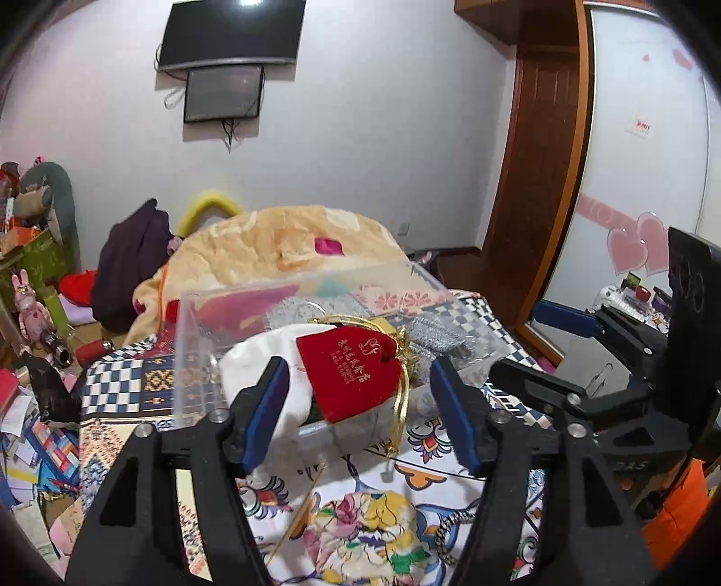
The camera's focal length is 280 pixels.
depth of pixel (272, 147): 51.0 in
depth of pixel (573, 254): 41.3 in
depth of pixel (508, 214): 78.4 in
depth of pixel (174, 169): 43.4 in
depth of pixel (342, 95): 50.5 in
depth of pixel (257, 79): 39.2 in
